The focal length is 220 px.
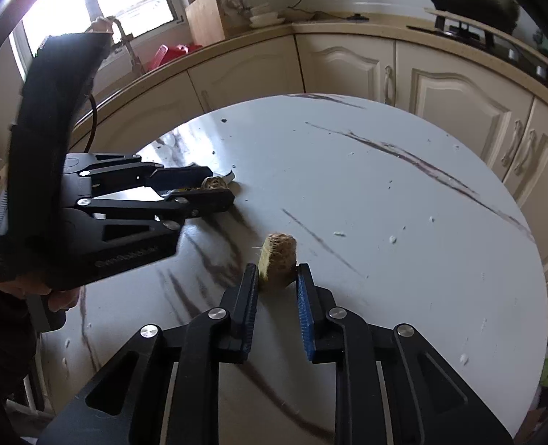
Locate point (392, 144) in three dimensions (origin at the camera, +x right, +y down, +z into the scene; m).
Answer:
(0.120, -0.078, 0.194)

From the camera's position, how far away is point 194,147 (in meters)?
0.27

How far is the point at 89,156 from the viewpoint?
0.445 feet

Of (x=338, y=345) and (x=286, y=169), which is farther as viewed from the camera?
(x=286, y=169)

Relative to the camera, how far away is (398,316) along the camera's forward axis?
105mm

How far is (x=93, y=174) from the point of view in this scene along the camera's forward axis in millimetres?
116

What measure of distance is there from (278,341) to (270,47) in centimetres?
82.8

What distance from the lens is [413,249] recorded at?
0.13 m

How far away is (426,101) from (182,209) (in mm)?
657

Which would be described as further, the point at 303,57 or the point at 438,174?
the point at 303,57

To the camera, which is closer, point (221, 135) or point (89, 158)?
point (89, 158)

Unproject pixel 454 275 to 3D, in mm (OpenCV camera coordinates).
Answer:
(116, 35, 106)

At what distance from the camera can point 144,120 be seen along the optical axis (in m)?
0.51

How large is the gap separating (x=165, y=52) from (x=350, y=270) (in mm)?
885

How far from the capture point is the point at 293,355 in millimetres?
107

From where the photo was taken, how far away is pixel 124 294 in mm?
153

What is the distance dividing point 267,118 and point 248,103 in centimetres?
8.3

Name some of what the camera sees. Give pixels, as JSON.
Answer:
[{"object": "wooden board", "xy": [204, 17]}]
